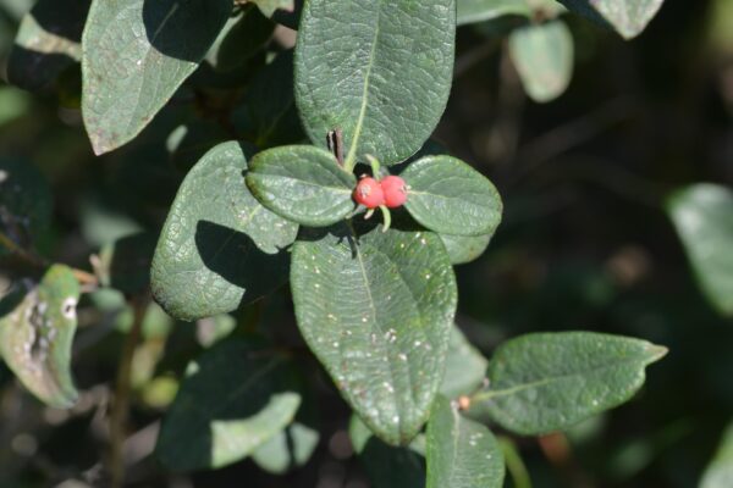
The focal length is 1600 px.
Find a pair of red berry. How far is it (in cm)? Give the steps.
Location: (381, 192)
Endpoints: (354, 193), (406, 192)
Span in the image = sqrt((406 - 354)^2 + (193 - 192)^2) = 52 px
Real span: about 1.2 cm
Distance = focal length * real span / span in the image = 1600 * 1.2 / 52 = 36.9 cm
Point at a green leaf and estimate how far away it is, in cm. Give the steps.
Location: (376, 320)
Endpoints: (342, 225), (411, 437)
Span in the image = sqrt((411 - 342)^2 + (437 - 225)^2) = 223 px
Real span: about 5.1 cm
Distance = focal length * real span / span in the image = 1600 * 5.1 / 223 = 36.6 cm
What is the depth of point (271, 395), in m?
0.464
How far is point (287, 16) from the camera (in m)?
0.400
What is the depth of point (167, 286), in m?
0.376
